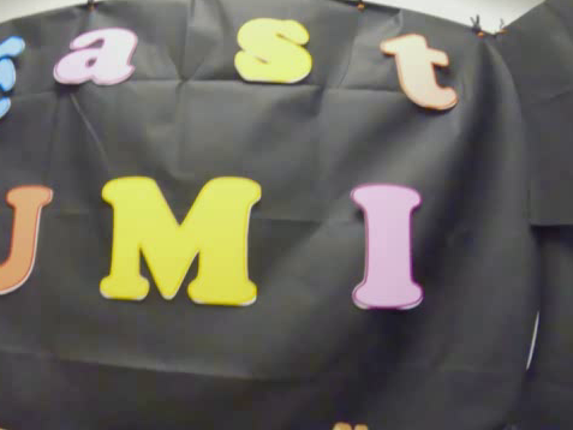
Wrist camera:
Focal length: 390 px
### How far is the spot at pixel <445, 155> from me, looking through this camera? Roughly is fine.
854 mm

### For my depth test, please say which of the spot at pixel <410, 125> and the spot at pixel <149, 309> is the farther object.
The spot at pixel <410, 125>

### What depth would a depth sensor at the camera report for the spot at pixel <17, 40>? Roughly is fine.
866 mm

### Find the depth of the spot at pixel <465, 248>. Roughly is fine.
823 mm

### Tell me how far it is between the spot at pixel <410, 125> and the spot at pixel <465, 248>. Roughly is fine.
345 mm

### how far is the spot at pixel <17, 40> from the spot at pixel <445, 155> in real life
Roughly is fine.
1245 mm

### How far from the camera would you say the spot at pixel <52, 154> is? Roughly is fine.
798 mm

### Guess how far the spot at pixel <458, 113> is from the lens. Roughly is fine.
878 mm

